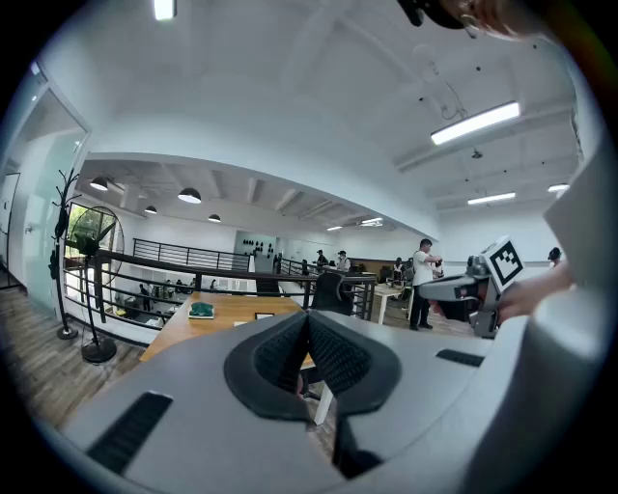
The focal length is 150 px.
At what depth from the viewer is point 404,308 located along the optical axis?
3.46 metres

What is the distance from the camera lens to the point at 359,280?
2.12m

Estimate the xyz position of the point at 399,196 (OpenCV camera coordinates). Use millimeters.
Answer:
(2059, -1033, 2878)

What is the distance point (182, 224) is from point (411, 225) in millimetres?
8156

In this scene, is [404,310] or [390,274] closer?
[404,310]

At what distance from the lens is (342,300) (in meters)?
0.95

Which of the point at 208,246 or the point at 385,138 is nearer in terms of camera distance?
the point at 385,138

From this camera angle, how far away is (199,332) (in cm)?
60.7

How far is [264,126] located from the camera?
1.61 metres

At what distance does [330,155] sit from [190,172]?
4482 mm

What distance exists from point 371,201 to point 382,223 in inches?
145.48

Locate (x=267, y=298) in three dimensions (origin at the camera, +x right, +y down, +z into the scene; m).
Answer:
(-0.403, 0.579, 1.416)

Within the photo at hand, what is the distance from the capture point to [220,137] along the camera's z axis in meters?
1.36

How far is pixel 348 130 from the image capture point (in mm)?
2264

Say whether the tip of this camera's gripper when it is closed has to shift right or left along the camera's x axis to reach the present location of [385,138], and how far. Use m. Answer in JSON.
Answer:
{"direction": "right", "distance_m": 1.506}

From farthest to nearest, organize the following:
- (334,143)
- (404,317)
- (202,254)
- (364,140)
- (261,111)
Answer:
(202,254) → (404,317) → (364,140) → (334,143) → (261,111)

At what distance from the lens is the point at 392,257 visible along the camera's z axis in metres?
5.09

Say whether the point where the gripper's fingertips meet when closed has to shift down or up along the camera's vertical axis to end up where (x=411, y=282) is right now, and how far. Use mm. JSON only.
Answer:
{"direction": "down", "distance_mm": 769}

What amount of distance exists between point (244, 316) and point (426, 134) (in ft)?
12.39

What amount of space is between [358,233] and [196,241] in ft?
23.69

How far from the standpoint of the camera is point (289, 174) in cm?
171.4

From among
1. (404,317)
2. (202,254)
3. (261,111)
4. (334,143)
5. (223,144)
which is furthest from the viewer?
(202,254)

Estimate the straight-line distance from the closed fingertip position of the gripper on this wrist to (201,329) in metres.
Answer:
0.91

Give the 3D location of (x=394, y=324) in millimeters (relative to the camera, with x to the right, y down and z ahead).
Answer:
(1834, 1739, 2569)

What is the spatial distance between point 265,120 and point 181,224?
20.008ft

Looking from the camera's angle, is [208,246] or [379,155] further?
[208,246]

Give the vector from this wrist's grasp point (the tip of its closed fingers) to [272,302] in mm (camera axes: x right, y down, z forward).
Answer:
(-342, 532, 1227)
